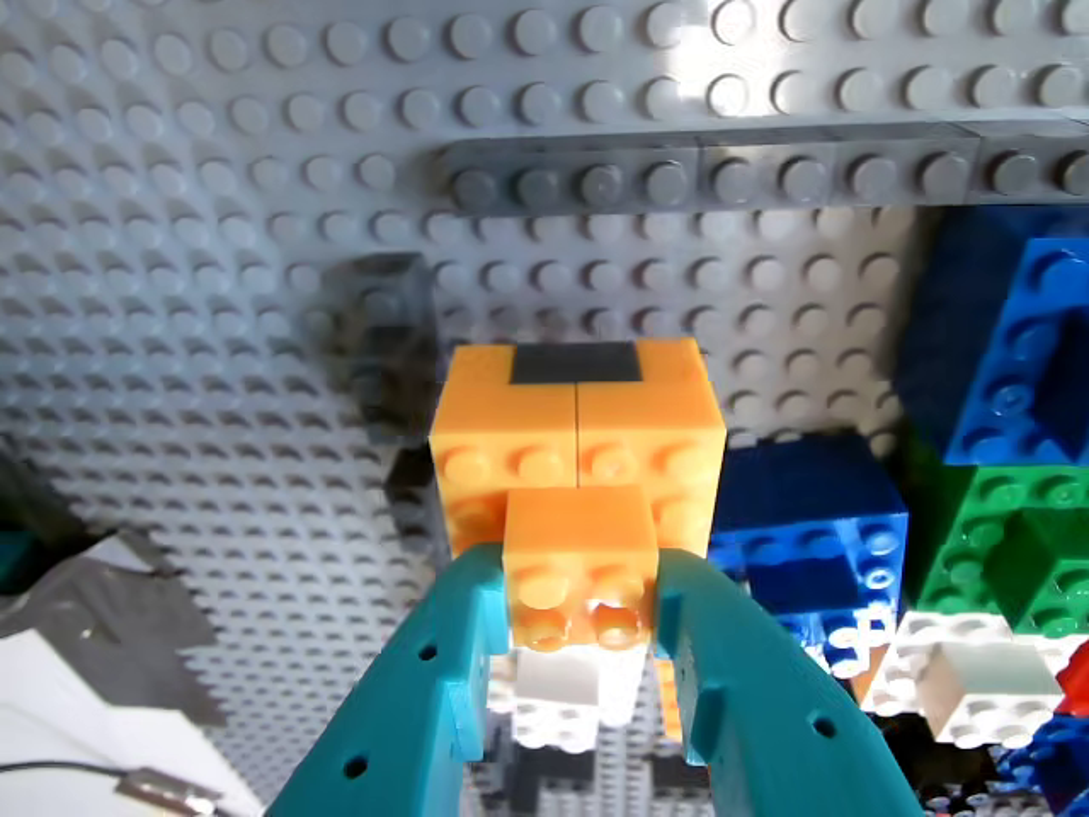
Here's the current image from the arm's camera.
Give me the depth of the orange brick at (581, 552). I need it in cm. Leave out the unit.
6.9
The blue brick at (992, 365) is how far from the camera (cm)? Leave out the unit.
7.6
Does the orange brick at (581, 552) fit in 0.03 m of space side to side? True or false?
True.
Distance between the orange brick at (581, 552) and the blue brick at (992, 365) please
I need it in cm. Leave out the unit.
5.4
